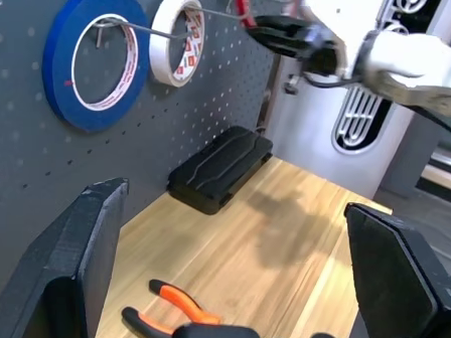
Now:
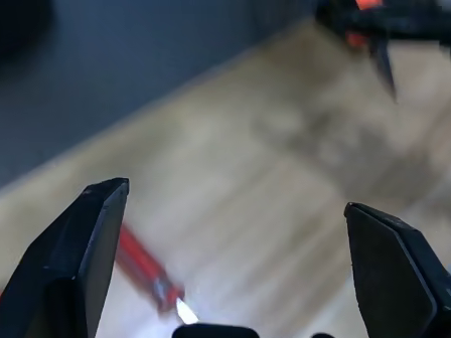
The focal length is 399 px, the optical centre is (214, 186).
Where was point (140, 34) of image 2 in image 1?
[14, 257]
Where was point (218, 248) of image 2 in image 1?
out of view
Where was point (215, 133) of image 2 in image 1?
[102, 328]
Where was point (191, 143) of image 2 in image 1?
out of view
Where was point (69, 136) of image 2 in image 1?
out of view
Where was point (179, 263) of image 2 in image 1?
out of view
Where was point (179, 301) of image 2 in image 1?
out of view
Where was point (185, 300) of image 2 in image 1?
out of view
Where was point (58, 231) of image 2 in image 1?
on the gripper
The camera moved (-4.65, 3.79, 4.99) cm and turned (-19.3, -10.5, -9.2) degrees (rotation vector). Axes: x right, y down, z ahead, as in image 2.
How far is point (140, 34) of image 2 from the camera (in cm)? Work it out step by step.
Match in image 1: (14, 257)
Lens distortion: small
With the camera's turn undone = (14, 257) rotated by (19.3, 10.5, 9.2) degrees = (100, 96)
Disparity in y = 96 - 34 = 62 px
Pixels from centre = 96 - 186 = -90 px
Depth = (focal length · move down - pixels from centre · move ahead) / disparity = (399 · 3.79 - (-90) · 4.99) / 62 = (1512.21 - (-449.1)) / 62 = 1961.31 / 62 = 31.6 cm
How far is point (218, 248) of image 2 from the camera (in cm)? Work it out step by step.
Match in image 1: out of view, so can't triangulate
Estimated depth ≈ 31.2 cm
